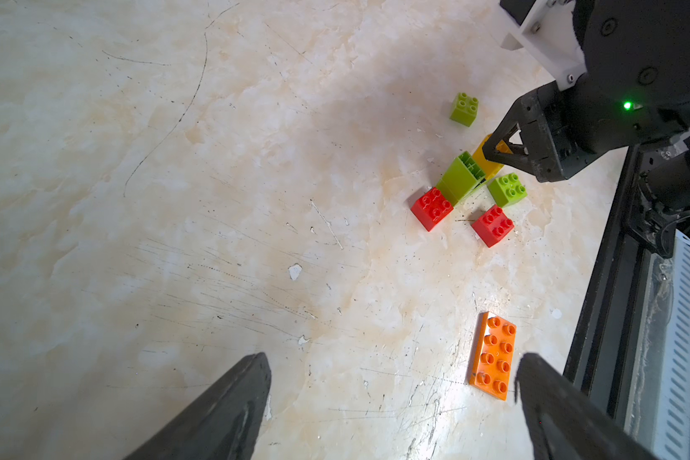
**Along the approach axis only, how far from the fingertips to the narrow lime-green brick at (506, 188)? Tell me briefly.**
Close to 9.7 inches.

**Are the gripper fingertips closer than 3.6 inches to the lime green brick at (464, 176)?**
No

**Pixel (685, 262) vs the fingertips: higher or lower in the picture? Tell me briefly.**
Pixel (685, 262) is higher in the picture.

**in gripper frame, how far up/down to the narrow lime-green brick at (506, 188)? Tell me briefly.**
Shift 1.5 inches down.

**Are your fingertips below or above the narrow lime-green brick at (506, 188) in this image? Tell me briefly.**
The fingertips appear below the narrow lime-green brick at (506, 188) in the image.

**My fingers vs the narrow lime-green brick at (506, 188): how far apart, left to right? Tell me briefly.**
From here, 5.6 inches right.

